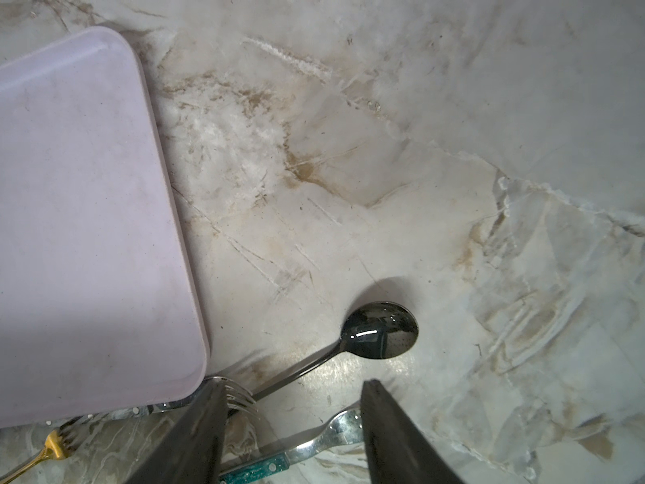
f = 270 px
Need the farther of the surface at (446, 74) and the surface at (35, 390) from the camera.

the surface at (35, 390)

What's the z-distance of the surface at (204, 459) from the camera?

approximately 74 mm

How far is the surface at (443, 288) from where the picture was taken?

approximately 199 mm

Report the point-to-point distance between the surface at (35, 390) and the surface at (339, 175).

approximately 320 mm

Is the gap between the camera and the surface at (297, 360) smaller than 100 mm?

no

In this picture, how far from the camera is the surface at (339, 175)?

approximately 195 mm

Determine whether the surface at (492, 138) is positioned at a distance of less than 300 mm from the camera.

yes

